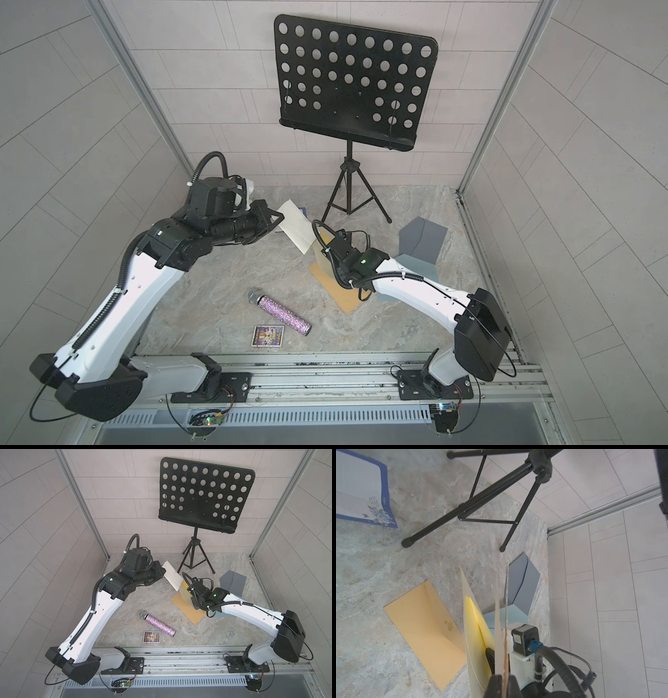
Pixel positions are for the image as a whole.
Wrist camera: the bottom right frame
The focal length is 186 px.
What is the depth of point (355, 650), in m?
0.33
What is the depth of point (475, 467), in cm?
58.4
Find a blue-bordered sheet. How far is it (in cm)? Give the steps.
Pixel: (346, 484)
Opposite edges: (347, 519), (358, 454)
Size in pixels = √((358 − 347)² + (519 − 454)²) = 66 px
Actual size ≈ 12.9 cm
Depth = focal length × actual size / size in pixels = 186 × 12.9 / 66 = 36.4 cm
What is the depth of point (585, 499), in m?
0.72
